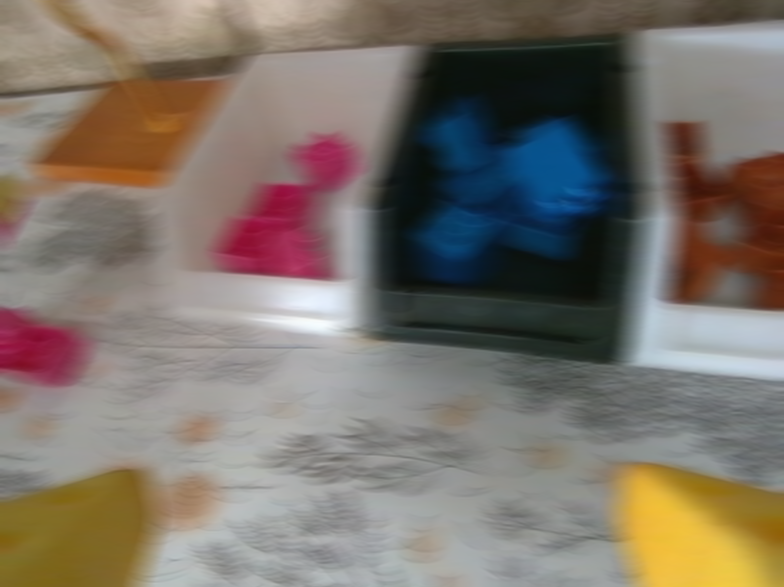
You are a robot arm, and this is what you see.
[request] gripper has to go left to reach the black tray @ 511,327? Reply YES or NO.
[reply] NO.
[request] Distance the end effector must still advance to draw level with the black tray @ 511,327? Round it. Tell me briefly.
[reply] 15 cm or so.
